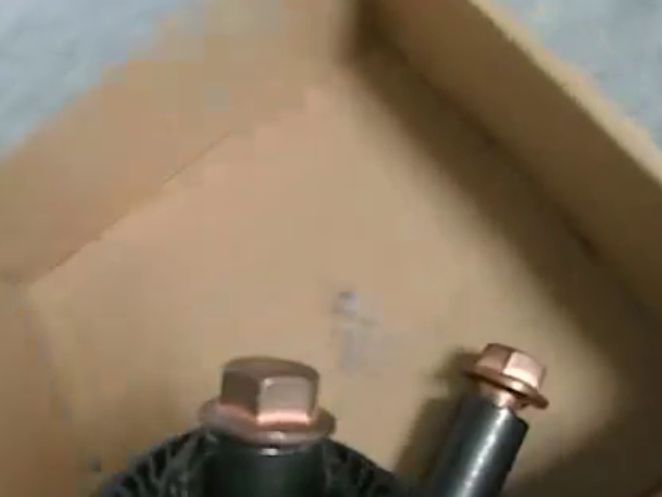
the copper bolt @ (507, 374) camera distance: 6 inches
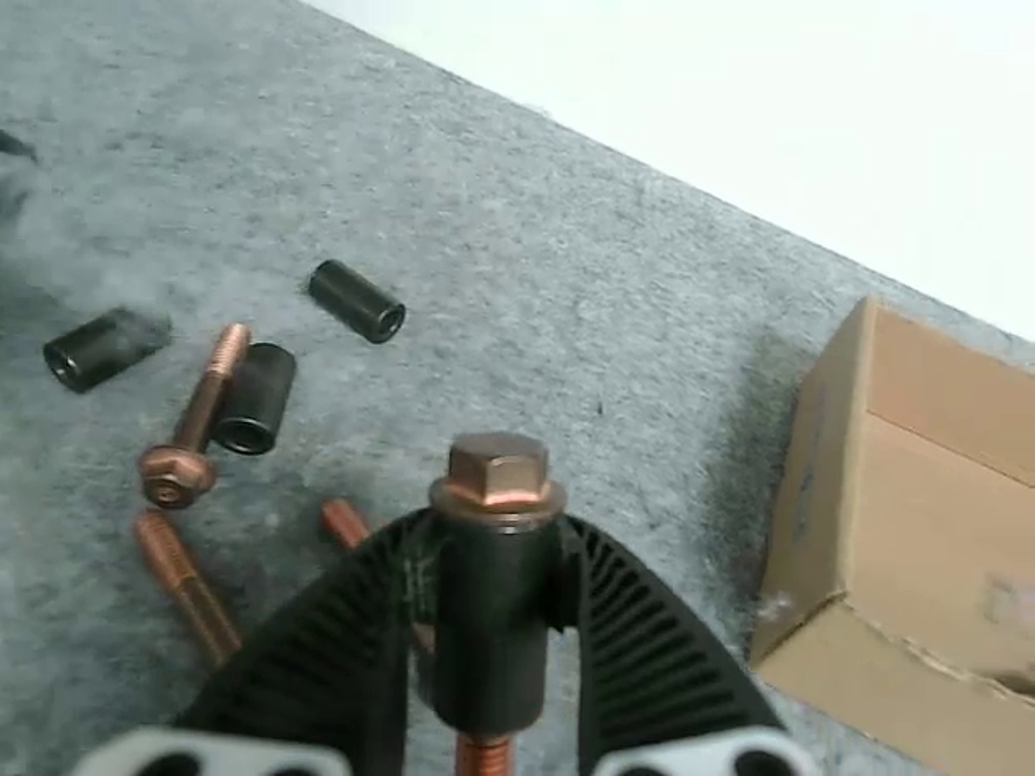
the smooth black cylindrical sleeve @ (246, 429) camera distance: 9 inches
